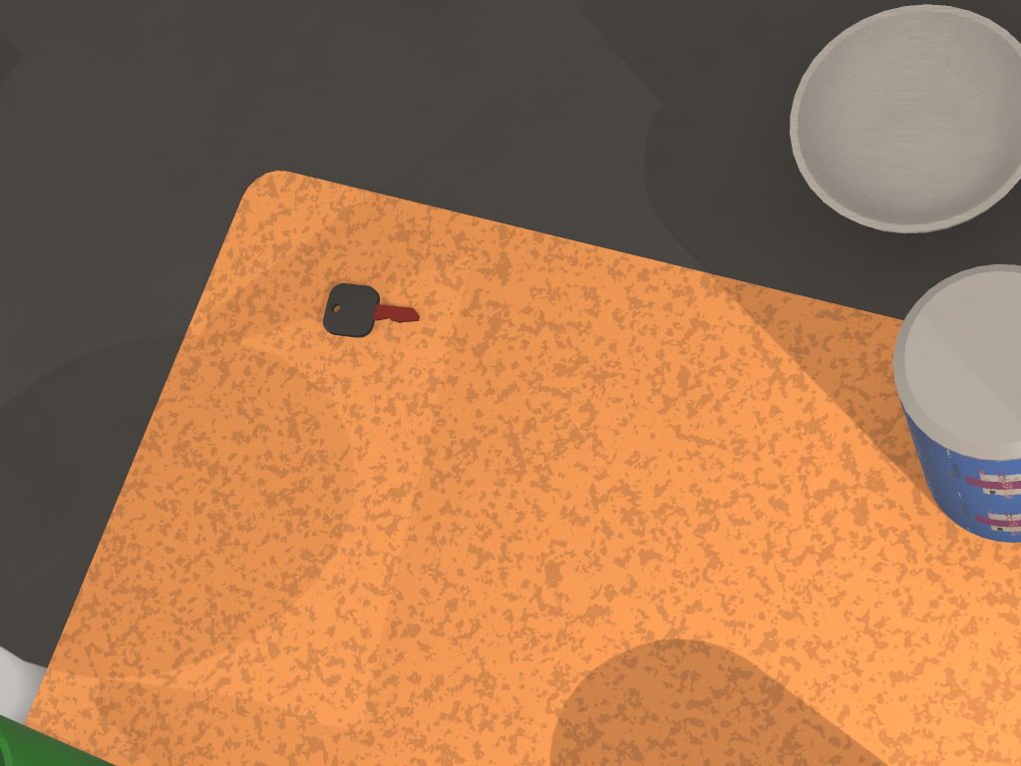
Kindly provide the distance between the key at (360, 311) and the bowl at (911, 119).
9.7 inches.
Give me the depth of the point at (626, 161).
30.3 inches.
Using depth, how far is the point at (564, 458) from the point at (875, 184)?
6.6 inches.
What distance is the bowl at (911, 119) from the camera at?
28.8 inches.
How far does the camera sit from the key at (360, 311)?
30.7 inches.
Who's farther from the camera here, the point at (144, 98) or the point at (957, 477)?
The point at (144, 98).
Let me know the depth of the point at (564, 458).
28.9 inches.
